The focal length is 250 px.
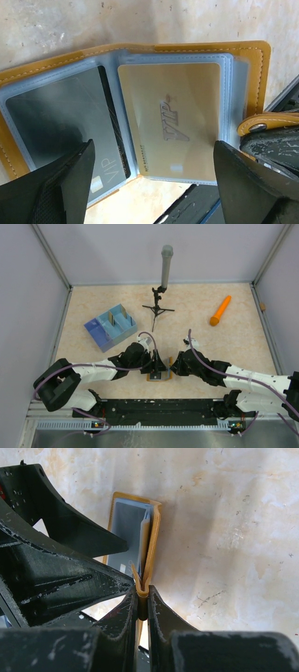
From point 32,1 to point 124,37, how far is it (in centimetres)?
6.0

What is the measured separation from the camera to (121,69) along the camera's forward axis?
0.142m

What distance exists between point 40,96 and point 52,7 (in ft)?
0.155

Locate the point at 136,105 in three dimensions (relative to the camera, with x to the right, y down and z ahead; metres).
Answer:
(-0.008, -0.004, 0.151)

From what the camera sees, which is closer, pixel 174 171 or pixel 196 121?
pixel 196 121

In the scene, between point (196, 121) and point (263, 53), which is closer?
point (263, 53)

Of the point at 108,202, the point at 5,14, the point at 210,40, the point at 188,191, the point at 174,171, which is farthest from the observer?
the point at 188,191

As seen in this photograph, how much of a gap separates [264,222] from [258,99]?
7.4 centimetres

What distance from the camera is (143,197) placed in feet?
0.738

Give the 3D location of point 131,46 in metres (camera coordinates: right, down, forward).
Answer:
(-0.012, -0.045, 0.175)

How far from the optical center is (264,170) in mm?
97

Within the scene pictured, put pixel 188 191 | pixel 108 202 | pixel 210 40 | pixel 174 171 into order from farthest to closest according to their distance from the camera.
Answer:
pixel 188 191 > pixel 210 40 > pixel 108 202 > pixel 174 171

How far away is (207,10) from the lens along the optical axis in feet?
0.730

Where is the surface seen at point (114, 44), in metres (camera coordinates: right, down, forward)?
(-0.023, -0.044, 0.165)

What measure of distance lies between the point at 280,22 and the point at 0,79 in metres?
0.344

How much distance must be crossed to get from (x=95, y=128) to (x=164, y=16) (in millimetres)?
99

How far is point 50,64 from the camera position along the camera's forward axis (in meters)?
0.136

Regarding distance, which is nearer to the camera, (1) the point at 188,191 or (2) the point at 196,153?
(2) the point at 196,153

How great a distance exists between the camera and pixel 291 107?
0.411 metres

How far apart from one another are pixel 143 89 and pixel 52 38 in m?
0.056

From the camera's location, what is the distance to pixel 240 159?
0.362 feet

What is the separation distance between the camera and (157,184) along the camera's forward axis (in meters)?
0.234

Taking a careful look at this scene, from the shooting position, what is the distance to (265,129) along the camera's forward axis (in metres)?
0.141
